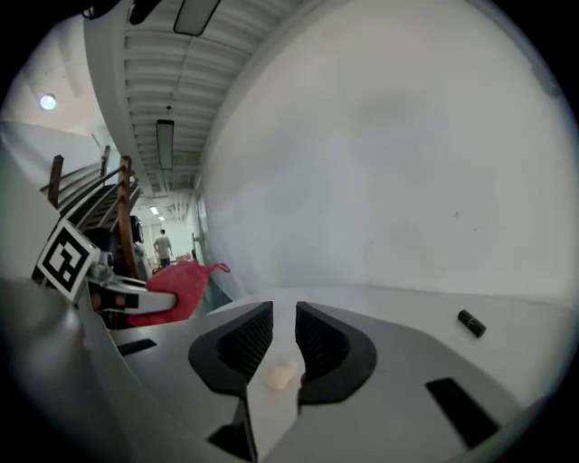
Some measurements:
Question: Which is closer to the camera if you compare the spot at (336, 335) and the spot at (405, 200)?
Answer: spot at (336, 335)

Question: Give the 3D distance separating the spot at (405, 200) and the spot at (278, 216). In cm, please. Leave out the unit.
Answer: 54.9

Question: Tell me by how much the spot at (261, 154) is farther from the camera than the spot at (408, 161). In cm, please. Leave out the unit.
Answer: 46.1

Question: Depth ordering question: the spot at (278, 216) in front of the spot at (300, 236) relative to the camera? Yes or no?
Answer: no

